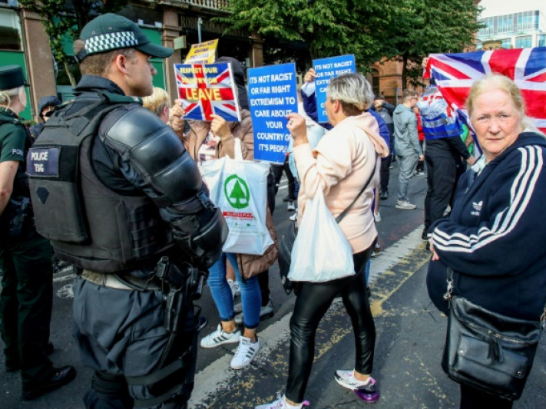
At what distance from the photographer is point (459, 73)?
11.5 feet

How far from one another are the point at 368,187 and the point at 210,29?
17.5m

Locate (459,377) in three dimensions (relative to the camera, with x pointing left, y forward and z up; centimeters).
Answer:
(-75, 166, -70)

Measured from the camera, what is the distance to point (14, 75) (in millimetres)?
3063

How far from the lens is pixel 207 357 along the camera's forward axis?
318 centimetres

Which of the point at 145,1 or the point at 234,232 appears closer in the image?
the point at 234,232

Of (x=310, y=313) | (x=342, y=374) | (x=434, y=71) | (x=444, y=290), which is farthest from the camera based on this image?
(x=434, y=71)

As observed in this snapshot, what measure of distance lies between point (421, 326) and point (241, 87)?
2554mm

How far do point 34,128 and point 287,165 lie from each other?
4.01 metres

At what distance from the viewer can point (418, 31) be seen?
20.9 m

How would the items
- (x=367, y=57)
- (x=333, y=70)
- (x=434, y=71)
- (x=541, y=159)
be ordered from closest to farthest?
(x=541, y=159) < (x=434, y=71) < (x=333, y=70) < (x=367, y=57)

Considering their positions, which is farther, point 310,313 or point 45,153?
point 310,313

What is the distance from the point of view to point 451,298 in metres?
1.72

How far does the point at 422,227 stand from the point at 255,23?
1331 centimetres

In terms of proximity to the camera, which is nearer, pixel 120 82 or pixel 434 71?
pixel 120 82

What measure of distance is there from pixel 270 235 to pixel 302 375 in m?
1.12

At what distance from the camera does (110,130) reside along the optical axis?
5.31 ft

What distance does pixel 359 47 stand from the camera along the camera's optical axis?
17.1 metres

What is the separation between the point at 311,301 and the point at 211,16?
59.3 feet

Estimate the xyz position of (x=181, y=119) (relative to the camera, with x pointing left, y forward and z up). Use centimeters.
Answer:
(75, 353, 70)

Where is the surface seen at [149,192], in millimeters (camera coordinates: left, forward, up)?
(474, 1648, 47)

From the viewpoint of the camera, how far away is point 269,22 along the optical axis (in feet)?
53.1

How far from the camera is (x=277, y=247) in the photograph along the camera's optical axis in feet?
11.1
